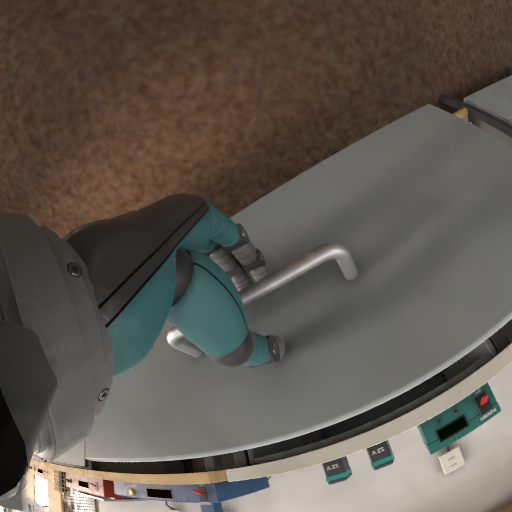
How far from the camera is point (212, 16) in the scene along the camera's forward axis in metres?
0.499

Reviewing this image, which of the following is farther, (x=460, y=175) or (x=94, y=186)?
(x=94, y=186)

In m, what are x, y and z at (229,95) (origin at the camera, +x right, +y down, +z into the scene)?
(-0.081, -0.489, 0.684)

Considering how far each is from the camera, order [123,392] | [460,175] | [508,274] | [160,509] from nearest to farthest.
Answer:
1. [508,274]
2. [460,175]
3. [123,392]
4. [160,509]

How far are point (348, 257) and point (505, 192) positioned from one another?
14.6 cm

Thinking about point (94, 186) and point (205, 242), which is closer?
point (205, 242)

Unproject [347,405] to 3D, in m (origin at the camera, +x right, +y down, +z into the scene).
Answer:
(0.053, 0.086, 0.126)

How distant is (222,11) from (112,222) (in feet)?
2.611

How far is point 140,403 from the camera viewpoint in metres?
0.205

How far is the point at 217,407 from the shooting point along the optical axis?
167mm

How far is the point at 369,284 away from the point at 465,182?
12.2cm

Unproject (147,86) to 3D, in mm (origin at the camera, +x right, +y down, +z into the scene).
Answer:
(-320, -500, 605)

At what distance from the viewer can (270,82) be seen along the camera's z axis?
67.6 cm

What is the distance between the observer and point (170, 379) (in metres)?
0.205

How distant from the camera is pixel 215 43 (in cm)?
56.1

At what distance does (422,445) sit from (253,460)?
0.722 metres

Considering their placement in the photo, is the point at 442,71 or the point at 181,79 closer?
the point at 181,79

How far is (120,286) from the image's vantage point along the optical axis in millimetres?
59

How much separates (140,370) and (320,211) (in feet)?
0.775

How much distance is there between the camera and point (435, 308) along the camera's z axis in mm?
128

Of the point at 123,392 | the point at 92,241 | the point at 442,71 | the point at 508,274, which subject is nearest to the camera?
the point at 92,241

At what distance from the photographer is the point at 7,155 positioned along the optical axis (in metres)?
0.574

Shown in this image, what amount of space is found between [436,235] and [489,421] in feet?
3.465
